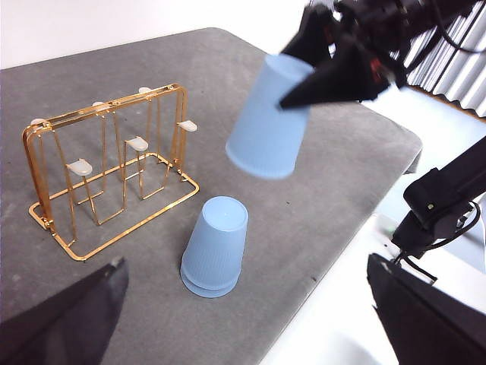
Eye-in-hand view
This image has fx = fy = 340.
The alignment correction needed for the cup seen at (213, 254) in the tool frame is 4.4 centimeters left and 16.0 centimeters down.
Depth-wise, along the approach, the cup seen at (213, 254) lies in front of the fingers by 26.1 centimeters.
